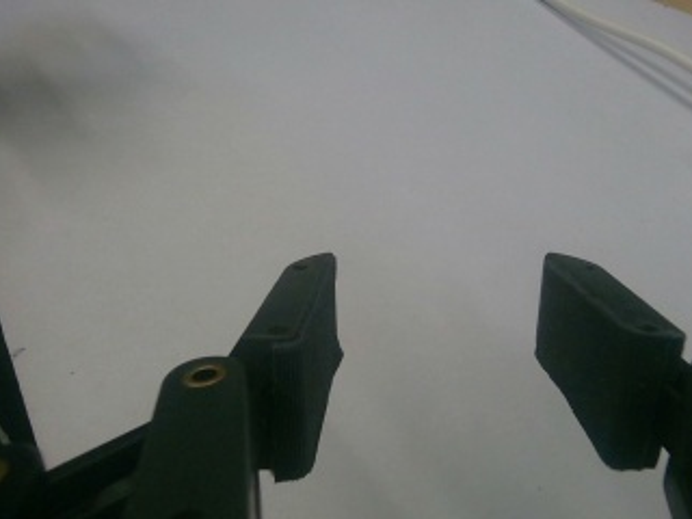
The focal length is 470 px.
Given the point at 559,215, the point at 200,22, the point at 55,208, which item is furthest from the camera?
the point at 200,22

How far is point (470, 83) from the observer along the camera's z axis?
0.315m

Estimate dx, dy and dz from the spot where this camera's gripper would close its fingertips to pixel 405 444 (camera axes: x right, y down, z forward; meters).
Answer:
(0.004, 0.062, 0.060)

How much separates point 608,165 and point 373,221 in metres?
0.138

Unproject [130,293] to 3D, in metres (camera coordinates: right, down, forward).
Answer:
(-0.100, 0.016, 0.229)

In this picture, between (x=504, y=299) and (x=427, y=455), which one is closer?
(x=427, y=455)

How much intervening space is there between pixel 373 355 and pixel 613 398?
12.8 cm

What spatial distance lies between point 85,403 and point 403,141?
20.7cm

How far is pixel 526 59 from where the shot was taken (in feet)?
1.070

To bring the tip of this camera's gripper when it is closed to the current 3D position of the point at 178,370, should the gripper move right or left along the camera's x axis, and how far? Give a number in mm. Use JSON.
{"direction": "left", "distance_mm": 43}

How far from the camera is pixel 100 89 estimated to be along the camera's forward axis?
1.146 ft

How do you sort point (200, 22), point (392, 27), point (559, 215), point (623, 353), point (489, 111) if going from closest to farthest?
point (623, 353) < point (559, 215) < point (489, 111) < point (392, 27) < point (200, 22)

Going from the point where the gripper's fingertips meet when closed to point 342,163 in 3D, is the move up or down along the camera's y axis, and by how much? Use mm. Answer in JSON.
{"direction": "up", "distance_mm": 62}

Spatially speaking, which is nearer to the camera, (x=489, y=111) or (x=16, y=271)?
(x=16, y=271)

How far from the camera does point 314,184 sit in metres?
0.265

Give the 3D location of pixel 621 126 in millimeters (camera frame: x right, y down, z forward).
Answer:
(168, -81, 271)

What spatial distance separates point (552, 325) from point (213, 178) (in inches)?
8.96

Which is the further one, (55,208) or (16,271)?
(55,208)

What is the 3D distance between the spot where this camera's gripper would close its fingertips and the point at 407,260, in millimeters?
115

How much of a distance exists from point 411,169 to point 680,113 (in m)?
0.176

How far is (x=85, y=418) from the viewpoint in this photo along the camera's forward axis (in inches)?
7.53

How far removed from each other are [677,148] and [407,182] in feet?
0.523

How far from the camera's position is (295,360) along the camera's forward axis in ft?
0.232

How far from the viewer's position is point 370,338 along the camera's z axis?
0.200 meters

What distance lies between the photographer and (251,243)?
24.2 cm

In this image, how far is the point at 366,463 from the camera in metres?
0.169

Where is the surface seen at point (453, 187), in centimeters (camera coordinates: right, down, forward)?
(5.9, -4.0, 25.3)
